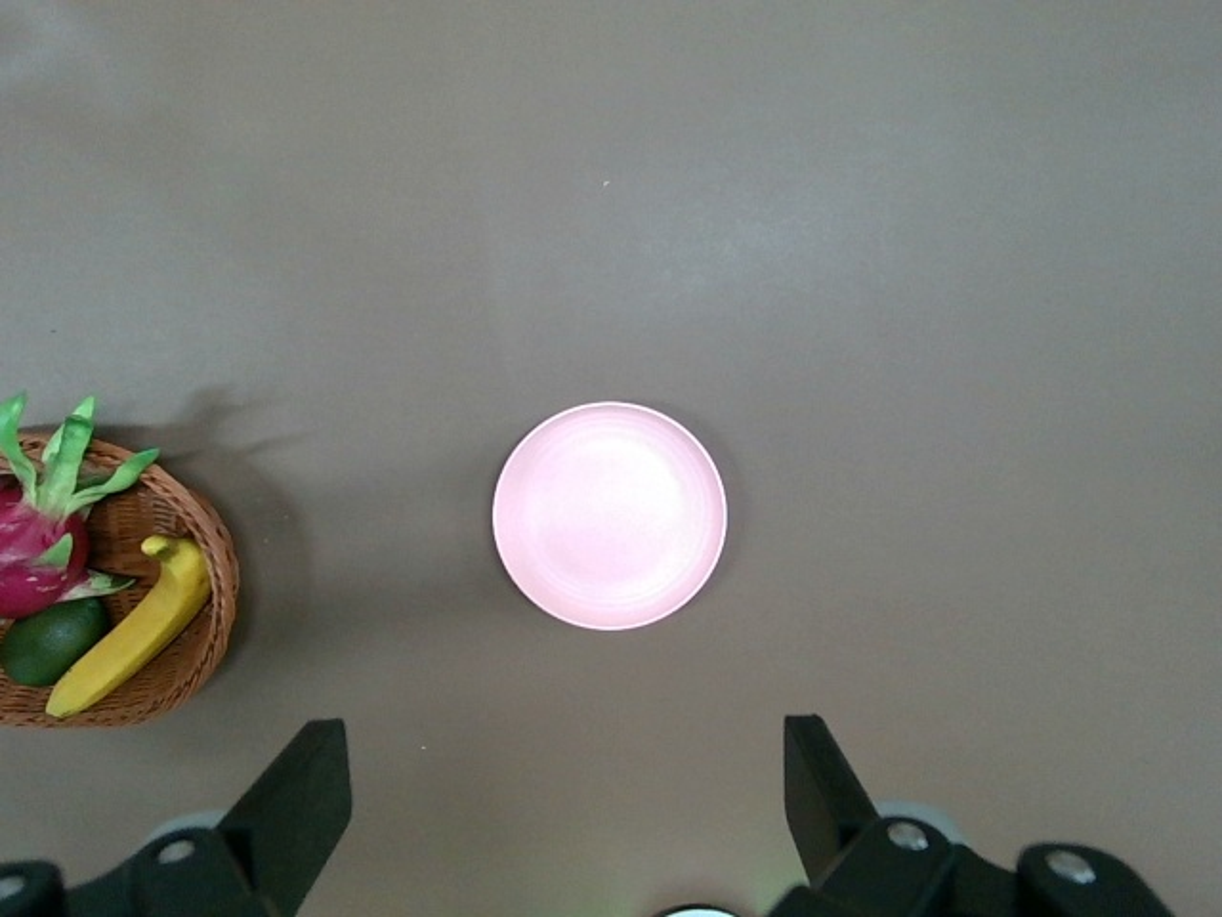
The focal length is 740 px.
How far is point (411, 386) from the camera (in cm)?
63.0
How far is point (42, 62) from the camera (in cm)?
58.9
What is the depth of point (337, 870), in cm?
70.7
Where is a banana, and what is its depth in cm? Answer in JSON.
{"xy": [180, 591], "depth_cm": 60.2}
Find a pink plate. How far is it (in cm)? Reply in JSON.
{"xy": [608, 505], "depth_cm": 63.8}
